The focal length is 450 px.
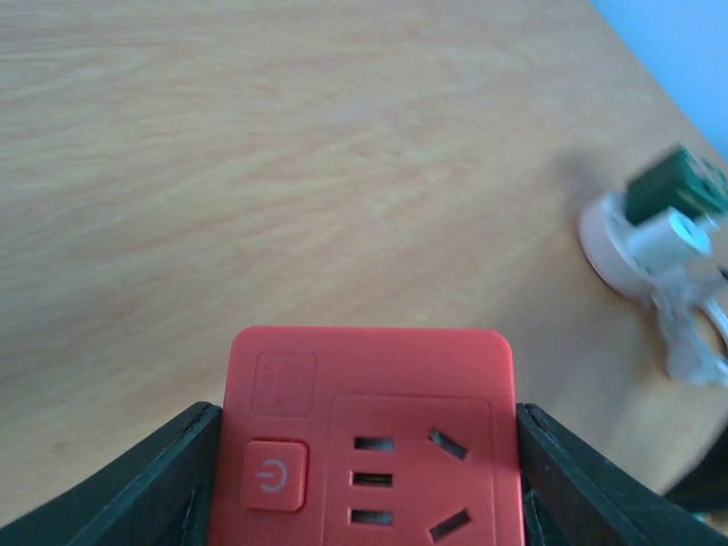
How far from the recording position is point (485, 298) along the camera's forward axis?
1.090ft

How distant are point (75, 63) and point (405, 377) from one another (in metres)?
0.304

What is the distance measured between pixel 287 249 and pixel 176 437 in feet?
0.685

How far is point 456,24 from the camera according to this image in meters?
0.487

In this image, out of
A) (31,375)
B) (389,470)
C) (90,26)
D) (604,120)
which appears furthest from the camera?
(604,120)

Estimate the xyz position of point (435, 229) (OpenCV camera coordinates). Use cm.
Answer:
(5.7, -3.1, 34.1)

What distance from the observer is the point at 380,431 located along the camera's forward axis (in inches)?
3.36

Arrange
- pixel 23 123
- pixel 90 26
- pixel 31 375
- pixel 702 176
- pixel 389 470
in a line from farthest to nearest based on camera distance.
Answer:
pixel 702 176 → pixel 90 26 → pixel 23 123 → pixel 31 375 → pixel 389 470

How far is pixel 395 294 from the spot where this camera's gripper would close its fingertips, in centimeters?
20.7

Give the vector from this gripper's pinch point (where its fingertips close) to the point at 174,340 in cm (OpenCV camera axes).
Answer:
(-9.7, 0.3, 13.6)

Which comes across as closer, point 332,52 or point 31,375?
point 31,375

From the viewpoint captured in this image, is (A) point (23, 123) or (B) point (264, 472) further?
(A) point (23, 123)

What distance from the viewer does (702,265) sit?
48.4cm

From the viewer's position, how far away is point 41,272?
0.219m

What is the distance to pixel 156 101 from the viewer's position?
287 millimetres

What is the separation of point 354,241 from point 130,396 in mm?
162

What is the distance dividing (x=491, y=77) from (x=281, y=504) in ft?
1.586

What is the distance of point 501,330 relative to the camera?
326 millimetres

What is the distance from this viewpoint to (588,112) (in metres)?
0.526

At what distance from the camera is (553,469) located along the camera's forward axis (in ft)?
0.234

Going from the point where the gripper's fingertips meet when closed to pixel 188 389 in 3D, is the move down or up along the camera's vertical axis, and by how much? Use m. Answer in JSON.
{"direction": "down", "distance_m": 0.027}

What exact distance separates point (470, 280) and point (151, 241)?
218mm

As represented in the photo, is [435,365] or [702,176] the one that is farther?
[702,176]

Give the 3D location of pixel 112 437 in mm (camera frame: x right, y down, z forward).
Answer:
(-114, 77, 202)

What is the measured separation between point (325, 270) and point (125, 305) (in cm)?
11.6

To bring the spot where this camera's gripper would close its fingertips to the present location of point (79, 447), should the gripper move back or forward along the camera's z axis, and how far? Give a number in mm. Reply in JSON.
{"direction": "forward", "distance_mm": 101}

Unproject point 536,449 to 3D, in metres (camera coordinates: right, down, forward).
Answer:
(0.031, 0.032, 0.078)
